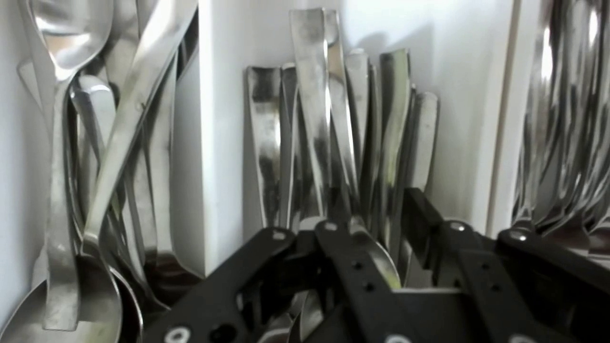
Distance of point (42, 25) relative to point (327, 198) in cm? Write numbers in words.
Sixteen centimetres
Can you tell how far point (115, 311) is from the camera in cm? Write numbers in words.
Eighteen centimetres
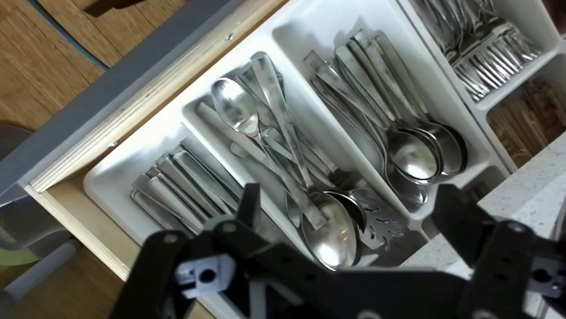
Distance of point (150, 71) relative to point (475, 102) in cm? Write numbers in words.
Thirty-five centimetres
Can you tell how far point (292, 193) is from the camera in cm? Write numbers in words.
Thirty-seven centimetres
